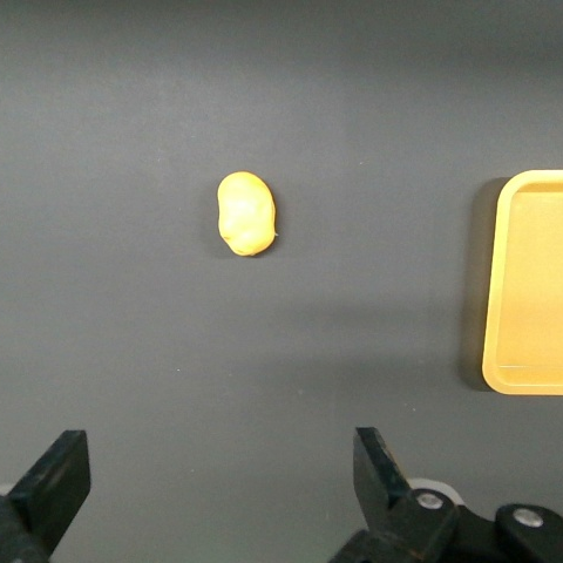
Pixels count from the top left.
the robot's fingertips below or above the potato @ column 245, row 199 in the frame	below
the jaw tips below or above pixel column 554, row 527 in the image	above
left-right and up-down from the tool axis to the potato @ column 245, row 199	right 0.4 centimeters and up 12.8 centimeters
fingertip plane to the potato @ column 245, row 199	35.3 centimeters
